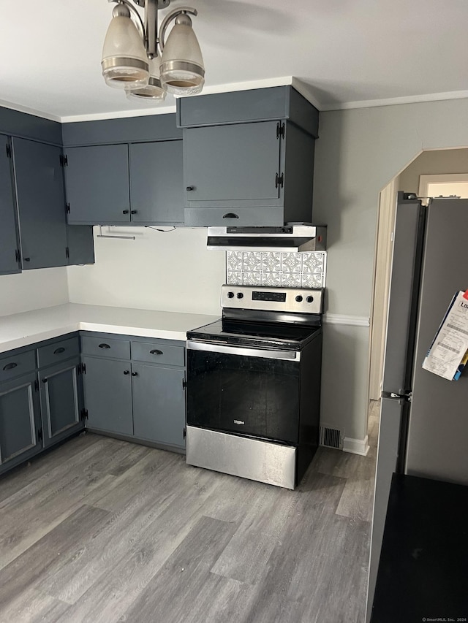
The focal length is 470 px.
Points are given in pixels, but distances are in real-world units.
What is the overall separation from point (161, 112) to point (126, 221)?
0.79 metres

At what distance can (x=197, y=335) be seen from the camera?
9.46 ft

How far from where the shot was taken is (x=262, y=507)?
8.70ft

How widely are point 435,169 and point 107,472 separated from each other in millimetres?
3721

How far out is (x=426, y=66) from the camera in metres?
2.27

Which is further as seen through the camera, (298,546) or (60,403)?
(60,403)

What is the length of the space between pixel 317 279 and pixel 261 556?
1.74 meters

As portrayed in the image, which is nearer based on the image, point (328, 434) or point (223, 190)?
point (223, 190)

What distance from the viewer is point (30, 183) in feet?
10.7

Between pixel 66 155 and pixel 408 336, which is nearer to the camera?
pixel 408 336

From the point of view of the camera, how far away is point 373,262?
304cm

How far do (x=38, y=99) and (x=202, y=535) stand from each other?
110 inches

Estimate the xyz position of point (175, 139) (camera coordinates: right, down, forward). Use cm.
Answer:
(-39, -116, 312)

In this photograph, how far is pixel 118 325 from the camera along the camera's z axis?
321cm

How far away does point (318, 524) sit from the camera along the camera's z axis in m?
2.50

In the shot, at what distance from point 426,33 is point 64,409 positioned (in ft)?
9.94

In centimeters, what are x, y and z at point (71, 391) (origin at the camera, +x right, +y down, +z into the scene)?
(-117, 58, 334)

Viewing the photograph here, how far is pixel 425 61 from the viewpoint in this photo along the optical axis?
2197 millimetres

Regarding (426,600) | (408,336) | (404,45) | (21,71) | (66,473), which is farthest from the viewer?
(66,473)

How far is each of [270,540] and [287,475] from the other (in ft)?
1.52

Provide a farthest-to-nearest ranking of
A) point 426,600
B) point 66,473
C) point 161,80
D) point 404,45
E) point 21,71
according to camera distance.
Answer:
point 66,473
point 21,71
point 404,45
point 161,80
point 426,600

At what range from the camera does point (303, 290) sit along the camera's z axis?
318cm

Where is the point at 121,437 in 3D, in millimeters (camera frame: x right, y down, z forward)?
(-822, 921, 3412)
